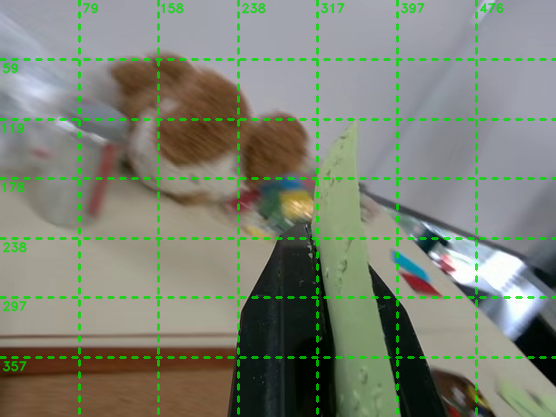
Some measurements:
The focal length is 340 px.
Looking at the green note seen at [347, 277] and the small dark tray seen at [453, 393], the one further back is the small dark tray.
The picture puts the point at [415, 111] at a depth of 826 millimetres.
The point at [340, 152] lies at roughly 85 millimetres from the camera.
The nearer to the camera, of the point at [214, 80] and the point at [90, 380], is the point at [90, 380].
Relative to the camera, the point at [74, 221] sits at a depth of 298 millimetres.
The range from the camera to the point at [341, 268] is 65 millimetres.
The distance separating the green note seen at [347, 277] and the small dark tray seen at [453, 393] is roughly 420 millimetres.
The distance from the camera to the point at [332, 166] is 87 millimetres.
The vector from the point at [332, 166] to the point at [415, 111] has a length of 837 millimetres.
